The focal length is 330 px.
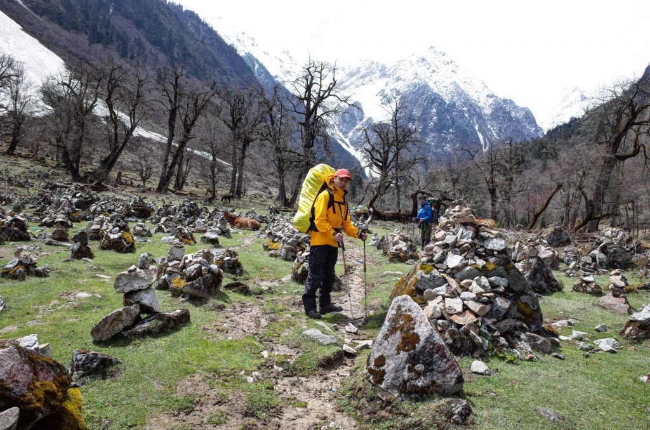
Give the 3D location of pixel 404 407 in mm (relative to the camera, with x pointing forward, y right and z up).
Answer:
(3783, 913, -2209)

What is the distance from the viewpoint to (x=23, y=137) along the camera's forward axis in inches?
1715

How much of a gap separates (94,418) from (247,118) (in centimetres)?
4029

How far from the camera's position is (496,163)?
31219 mm

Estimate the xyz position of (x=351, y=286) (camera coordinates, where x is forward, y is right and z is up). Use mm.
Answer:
(9539, 762, -2083)

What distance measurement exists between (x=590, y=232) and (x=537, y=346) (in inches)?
696

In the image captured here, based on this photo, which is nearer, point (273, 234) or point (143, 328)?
point (143, 328)

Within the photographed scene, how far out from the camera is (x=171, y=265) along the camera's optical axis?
309 inches

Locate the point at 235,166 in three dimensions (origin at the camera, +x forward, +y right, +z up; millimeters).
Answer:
(36750, -10005, 5409)

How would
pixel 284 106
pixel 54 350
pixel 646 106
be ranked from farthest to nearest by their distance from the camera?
pixel 284 106 → pixel 646 106 → pixel 54 350

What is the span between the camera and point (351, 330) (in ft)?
20.9

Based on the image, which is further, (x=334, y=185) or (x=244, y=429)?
(x=334, y=185)

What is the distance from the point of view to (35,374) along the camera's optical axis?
2.80 m

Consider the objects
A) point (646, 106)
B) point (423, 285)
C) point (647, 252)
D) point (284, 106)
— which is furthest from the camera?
point (284, 106)

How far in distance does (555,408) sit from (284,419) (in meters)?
3.08

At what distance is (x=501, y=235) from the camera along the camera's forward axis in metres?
6.52

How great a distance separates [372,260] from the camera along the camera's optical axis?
13680mm

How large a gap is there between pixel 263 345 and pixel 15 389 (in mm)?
3317

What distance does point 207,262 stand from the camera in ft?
25.3

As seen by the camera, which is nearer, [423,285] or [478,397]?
[478,397]

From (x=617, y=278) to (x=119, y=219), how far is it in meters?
16.7

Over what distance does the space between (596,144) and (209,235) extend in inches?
1029

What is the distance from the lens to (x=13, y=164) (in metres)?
31.4
